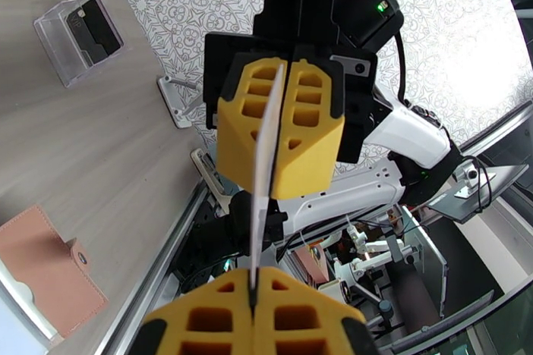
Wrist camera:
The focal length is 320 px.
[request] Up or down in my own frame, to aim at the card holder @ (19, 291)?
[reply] Down.
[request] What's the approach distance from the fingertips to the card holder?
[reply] 1.7 inches.
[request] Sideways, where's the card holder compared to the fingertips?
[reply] Left 7.2 inches.
